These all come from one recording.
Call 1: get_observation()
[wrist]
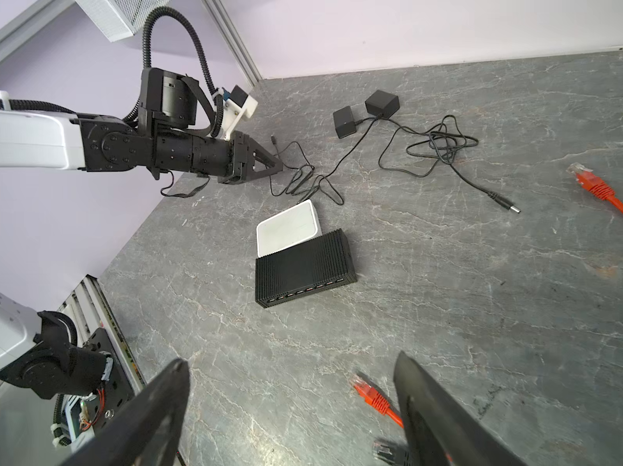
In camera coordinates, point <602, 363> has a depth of 23.4 cm.
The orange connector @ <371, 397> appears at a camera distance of 27.1 cm.
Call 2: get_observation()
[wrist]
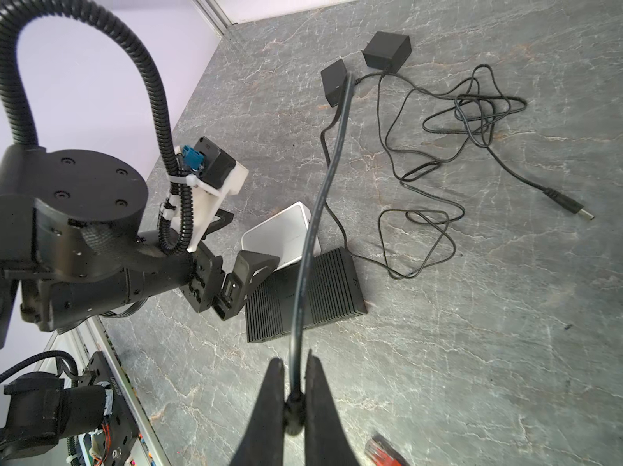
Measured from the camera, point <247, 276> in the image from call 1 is 42.7 cm away.
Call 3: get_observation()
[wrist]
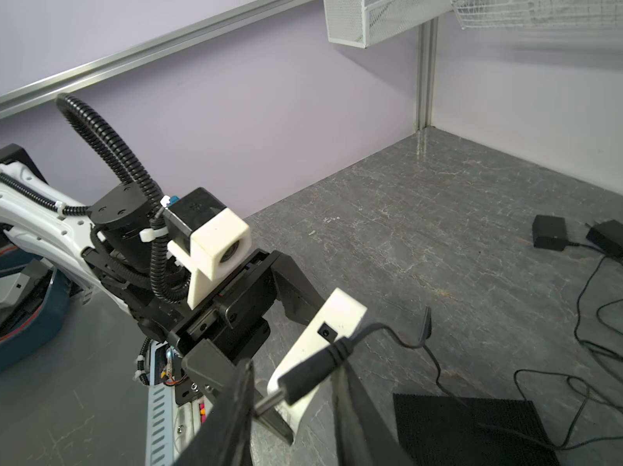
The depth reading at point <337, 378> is 9.0 cm.
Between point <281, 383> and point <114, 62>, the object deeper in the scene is point <114, 62>.
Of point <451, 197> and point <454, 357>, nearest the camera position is point <454, 357>.
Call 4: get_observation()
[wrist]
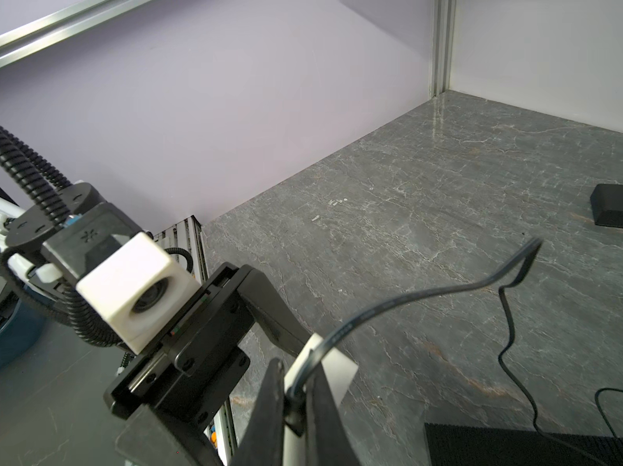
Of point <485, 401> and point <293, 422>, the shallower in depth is point <293, 422>.
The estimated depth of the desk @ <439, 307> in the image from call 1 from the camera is 29.9 cm.
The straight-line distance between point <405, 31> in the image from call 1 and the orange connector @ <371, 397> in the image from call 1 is 57.4 cm.
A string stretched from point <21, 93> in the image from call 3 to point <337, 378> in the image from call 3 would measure 63.5 cm.
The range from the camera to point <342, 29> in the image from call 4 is 54.6 cm.
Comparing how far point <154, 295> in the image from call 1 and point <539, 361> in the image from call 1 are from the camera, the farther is point <154, 295> in the image from call 1.
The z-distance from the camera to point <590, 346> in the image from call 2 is 20.7 cm.
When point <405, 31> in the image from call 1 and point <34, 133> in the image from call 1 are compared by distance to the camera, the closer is point <34, 133> in the image from call 1.
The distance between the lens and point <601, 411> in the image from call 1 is 22.2 cm.
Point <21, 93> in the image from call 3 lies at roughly 39.4 cm from the camera.
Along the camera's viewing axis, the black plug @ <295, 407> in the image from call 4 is 7.8 cm out.
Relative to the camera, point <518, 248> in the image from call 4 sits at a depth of 37.0 cm.
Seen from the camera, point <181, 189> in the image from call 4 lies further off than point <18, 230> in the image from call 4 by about 42.0 cm.
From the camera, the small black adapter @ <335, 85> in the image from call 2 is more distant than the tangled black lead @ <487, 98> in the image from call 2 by 8.6 cm.
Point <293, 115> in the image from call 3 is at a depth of 65.0 cm.
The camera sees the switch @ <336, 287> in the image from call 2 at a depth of 27.7 cm.
